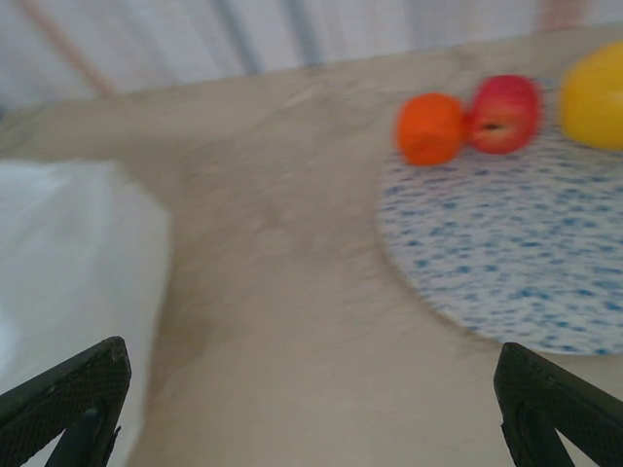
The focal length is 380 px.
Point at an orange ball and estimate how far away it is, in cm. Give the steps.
Position in the image: (430, 127)
Edge pixels: (430, 93), (430, 164)
Apparent span = 164 − 93 = 71 px
True span ≈ 6.0 cm
Depth = focal length × true span ÷ apparent span = 380 × 6.0 ÷ 71 = 32.1 cm
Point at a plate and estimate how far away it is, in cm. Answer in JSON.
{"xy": [506, 244], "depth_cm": 29.6}
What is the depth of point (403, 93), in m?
0.41
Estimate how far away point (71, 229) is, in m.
0.23
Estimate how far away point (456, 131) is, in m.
0.31
